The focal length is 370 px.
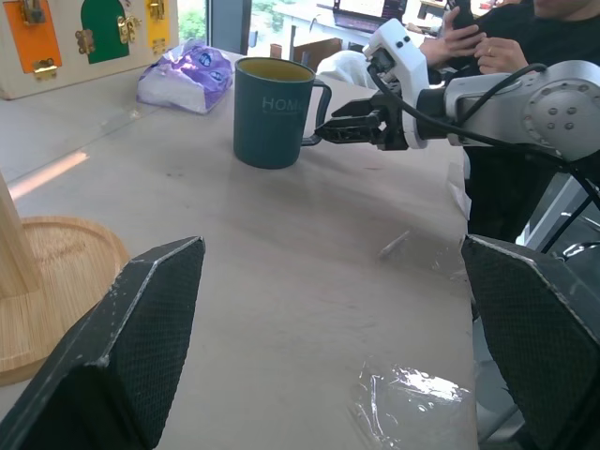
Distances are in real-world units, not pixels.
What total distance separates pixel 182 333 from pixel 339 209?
27.2 centimetres

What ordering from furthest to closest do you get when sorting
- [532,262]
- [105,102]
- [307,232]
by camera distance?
[105,102] > [307,232] > [532,262]

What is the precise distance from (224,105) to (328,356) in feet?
1.257

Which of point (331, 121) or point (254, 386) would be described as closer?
point (254, 386)

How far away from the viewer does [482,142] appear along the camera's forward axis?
0.985ft

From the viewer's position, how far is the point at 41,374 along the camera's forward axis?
0.185ft

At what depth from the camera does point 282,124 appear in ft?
1.143

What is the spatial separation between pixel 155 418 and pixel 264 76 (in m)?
0.352

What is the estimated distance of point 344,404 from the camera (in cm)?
19.9

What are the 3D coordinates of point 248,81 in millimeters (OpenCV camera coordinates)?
(-44, -130, 325)

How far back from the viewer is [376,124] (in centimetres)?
34.1

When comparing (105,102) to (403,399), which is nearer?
(403,399)

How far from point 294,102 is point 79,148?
219mm

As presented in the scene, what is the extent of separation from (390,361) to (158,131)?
1.129 feet

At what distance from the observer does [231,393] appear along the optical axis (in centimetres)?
19.4

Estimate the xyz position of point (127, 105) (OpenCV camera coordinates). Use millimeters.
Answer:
(-214, -153, 456)

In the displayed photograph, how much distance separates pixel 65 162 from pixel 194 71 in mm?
198

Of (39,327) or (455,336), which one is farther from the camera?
(455,336)

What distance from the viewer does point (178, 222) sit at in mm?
294

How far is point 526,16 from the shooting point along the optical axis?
0.843 meters

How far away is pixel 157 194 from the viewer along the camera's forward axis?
320 mm

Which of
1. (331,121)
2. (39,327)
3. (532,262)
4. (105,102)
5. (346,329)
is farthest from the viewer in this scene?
(105,102)

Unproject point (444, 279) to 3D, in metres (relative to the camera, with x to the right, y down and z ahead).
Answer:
(0.114, 0.041, 0.289)
